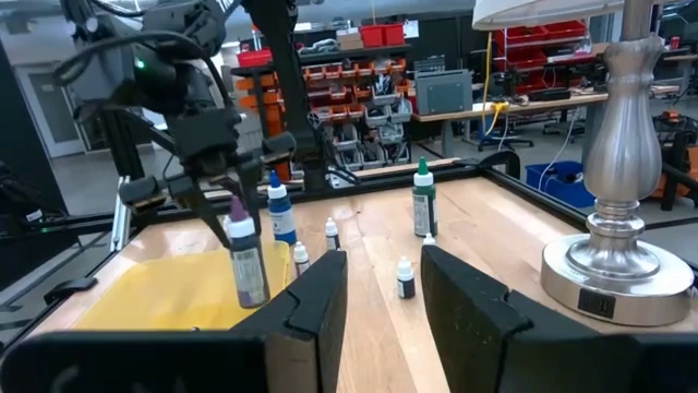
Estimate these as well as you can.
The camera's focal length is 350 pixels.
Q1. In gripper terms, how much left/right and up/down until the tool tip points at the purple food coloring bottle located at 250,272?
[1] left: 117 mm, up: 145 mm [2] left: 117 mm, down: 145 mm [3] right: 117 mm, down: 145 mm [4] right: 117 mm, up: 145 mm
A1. 2

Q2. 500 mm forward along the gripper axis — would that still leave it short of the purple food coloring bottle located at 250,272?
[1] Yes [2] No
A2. 2

